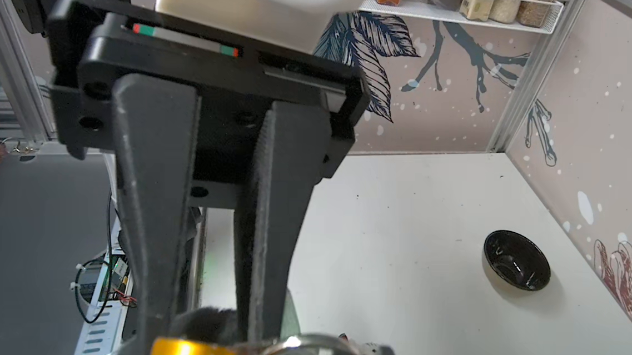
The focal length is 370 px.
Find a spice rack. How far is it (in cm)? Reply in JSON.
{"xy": [413, 6], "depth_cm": 64.8}
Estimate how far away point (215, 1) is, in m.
0.122
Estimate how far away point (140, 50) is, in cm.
11.0
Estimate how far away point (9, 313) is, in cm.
47.8
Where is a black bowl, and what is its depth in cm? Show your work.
Location: (513, 259)
Opposite edges: (503, 279), (530, 241)
Apparent span = sqrt((530 - 503)^2 + (279 - 241)^2) = 47 px
True span ≈ 8.0 cm
Depth = focal length * true span / apparent span = 370 * 8.0 / 47 = 63.0 cm
